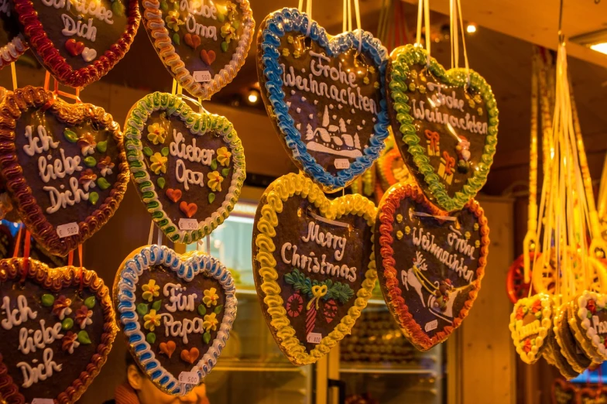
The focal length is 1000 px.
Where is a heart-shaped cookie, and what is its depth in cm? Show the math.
Position in the image: (311, 265)
Edges: (311, 180), (313, 361)
Size in the image = sqrt((313 - 311)^2 + (361 - 180)^2) = 181 px
Actual size ≈ 19.0 cm
Depth = focal length * actual size / size in the image = 1000 * 19.0 / 181 = 105.0 cm
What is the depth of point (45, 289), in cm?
91.1
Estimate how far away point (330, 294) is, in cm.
106.8
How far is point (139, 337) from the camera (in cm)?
93.9
